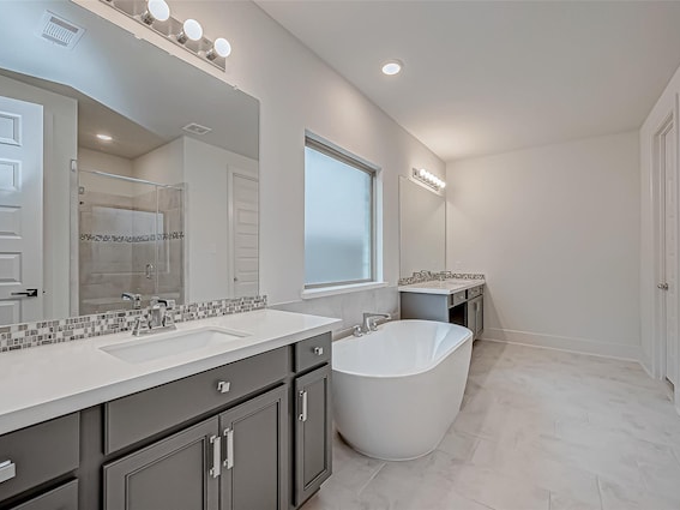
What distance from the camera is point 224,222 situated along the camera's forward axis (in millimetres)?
1777

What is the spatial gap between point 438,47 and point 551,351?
3654 millimetres

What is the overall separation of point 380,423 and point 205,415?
1.09 m

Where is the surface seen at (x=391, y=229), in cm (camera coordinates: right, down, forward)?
(51, -25, 336)

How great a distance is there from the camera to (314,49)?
2.33 metres

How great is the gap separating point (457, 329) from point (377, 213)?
1260 mm

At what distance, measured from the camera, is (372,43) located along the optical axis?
2.25 meters

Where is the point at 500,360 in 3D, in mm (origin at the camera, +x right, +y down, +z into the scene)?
(1772, 1162, 3743)

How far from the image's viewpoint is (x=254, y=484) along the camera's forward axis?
121 cm

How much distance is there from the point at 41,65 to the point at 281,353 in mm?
1329

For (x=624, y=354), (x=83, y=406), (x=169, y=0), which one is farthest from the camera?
(x=624, y=354)

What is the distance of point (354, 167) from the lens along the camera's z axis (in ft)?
9.96

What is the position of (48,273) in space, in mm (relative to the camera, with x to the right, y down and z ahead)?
(-1019, 62, 1190)

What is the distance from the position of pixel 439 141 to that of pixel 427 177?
0.44 m

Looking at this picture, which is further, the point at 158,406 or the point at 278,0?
the point at 278,0

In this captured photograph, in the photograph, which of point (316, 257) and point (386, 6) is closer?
point (386, 6)

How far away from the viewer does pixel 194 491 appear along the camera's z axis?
1.02 meters

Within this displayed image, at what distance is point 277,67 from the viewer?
6.80 ft

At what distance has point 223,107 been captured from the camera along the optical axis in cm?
180

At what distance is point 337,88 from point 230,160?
1239 mm

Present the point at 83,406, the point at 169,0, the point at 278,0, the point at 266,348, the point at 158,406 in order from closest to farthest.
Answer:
the point at 83,406 < the point at 158,406 < the point at 266,348 < the point at 169,0 < the point at 278,0

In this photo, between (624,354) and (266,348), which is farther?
(624,354)

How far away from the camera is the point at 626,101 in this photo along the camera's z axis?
9.99 ft
